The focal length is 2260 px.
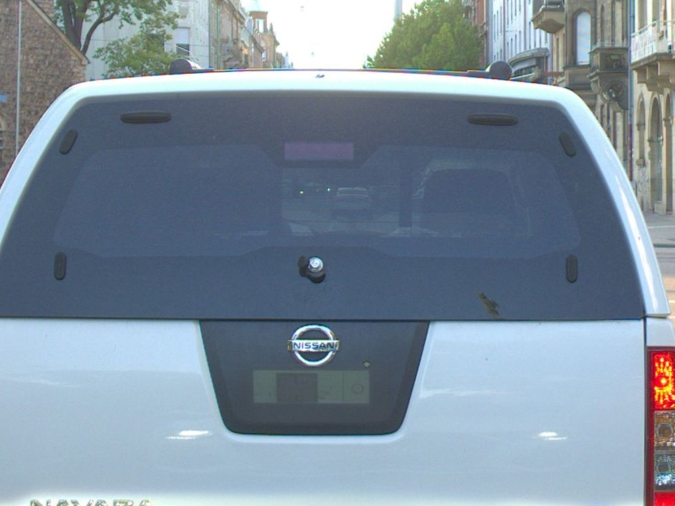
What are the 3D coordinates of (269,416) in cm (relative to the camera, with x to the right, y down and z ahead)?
(-15, 36, 506)

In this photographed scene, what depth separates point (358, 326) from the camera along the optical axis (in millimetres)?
5113

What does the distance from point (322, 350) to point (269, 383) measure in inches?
5.5

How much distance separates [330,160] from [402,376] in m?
0.54

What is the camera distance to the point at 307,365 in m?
4.84

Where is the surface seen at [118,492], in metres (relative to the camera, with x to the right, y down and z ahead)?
(-0.49, 0.53, 5.10)

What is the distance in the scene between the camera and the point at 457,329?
199 inches

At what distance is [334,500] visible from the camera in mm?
5062

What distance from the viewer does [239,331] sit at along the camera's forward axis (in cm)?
501

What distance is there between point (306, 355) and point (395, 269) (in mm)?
1176

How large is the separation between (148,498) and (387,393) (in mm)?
580

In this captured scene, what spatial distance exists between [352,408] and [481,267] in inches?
31.9

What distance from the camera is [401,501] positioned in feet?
16.5

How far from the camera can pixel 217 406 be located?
504cm

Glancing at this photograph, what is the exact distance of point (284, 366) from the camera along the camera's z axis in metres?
5.06

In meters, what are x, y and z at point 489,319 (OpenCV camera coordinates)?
(0.34, 0.15, 5.04)

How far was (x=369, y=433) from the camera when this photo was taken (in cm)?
507

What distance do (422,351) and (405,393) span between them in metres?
0.10
